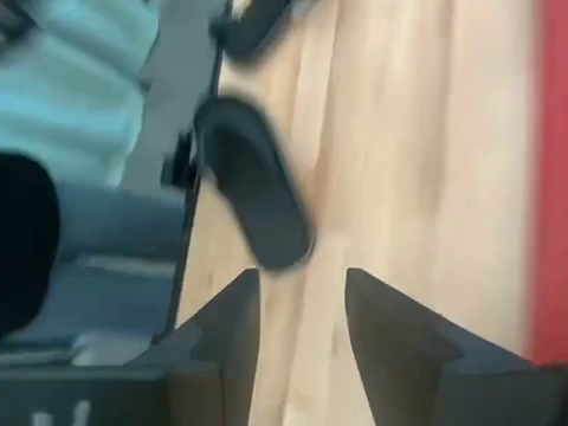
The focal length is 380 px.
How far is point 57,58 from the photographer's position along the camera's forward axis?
1.97 meters

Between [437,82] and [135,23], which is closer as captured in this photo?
[437,82]

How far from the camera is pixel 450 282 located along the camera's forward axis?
34.7 centimetres

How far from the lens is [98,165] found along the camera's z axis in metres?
2.17

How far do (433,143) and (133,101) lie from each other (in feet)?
7.56

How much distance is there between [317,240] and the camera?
0.43m

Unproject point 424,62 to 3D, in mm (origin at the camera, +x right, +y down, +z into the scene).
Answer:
(148, -159, 409)

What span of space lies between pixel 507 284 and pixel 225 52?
48.9 cm

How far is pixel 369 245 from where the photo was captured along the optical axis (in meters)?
0.40

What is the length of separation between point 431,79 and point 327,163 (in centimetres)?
13.9

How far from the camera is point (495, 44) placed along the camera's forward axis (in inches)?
14.65

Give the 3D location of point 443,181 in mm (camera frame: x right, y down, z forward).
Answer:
(152, -30, 371)

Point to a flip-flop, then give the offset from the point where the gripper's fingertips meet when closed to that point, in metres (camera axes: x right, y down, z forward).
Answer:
(250, 178), offset (-0.049, -0.062, 0.367)

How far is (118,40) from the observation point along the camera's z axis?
2.25 m

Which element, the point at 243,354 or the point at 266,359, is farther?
the point at 266,359

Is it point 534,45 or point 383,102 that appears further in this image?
point 383,102

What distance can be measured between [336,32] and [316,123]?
122 millimetres

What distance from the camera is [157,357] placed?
60 millimetres
